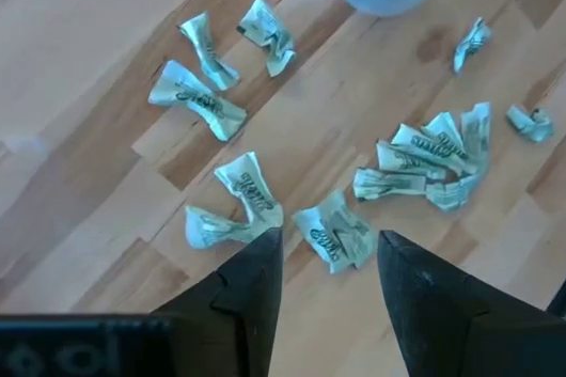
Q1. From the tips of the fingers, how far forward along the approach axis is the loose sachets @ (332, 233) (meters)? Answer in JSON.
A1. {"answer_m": 0.135}

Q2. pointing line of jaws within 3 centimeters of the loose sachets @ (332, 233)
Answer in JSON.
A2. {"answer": false}

